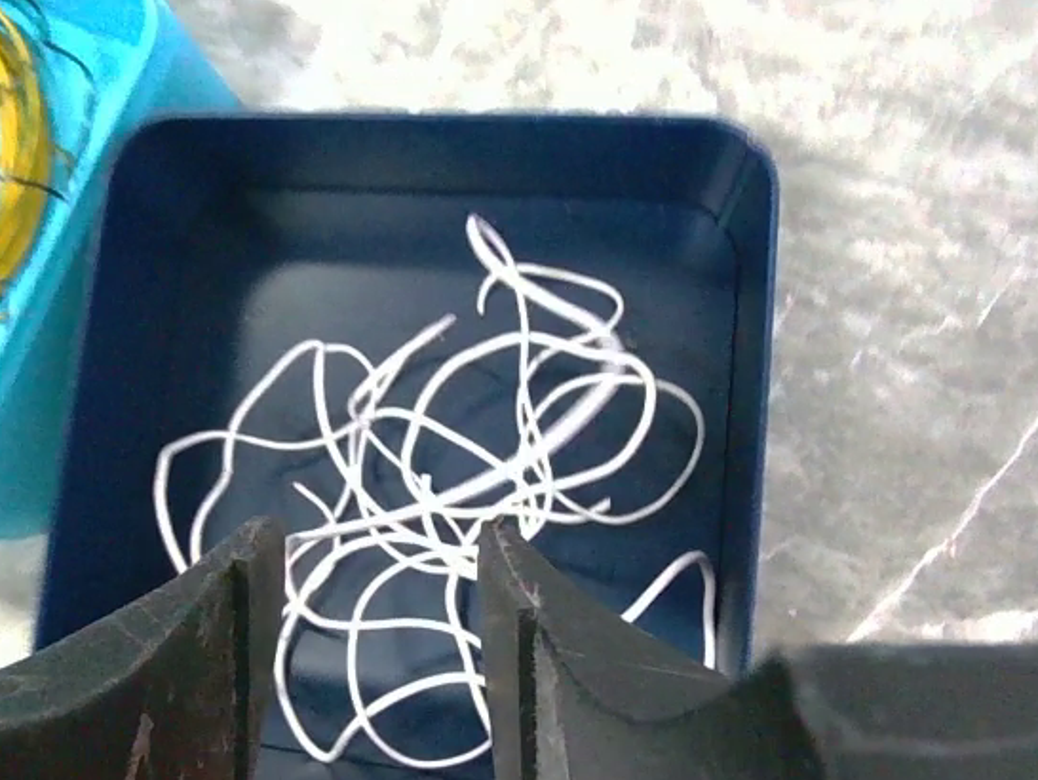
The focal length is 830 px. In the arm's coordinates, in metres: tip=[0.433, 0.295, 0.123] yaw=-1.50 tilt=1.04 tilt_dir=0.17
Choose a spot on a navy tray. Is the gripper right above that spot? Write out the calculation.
Navy tray: pixel (282, 240)
Spot straight below the gripper: (457, 553)
Error right in the picture ≈ -0.059 m
Error up in the picture ≈ 0.106 m
Picture right, in the arm's axes = (cos(yaw), sin(yaw)) = (cos(-1.50), sin(-1.50)) = (0.071, -0.997)
Picture up, in the arm's axes = (-sin(yaw), cos(yaw)) = (0.997, 0.071)
Move = error right × picture right + error up × picture up = -0.059 × (0.071, -0.997) + 0.106 × (0.997, 0.071) = (0.101, 0.066) m
New position = tip + move = (0.433, 0.295) + (0.101, 0.066) = (0.534, 0.361) m
Distance to move = √(0.101² + 0.066²) = 0.121 m
Lined up (within 0.02 m)? 0.121 ≥ 0.02, so no
